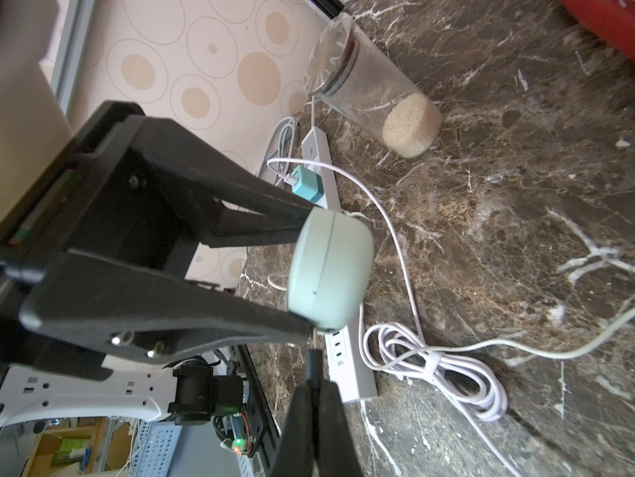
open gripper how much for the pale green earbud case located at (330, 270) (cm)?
I'd estimate 2.6 cm.
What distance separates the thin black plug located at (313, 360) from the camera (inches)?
I'd say 3.7 in.
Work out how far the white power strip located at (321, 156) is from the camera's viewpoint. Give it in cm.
Maybe 47.8 cm.
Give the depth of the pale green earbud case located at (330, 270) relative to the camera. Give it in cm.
Somewhere near 8.9 cm.
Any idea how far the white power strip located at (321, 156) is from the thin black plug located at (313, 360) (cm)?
42.3 cm
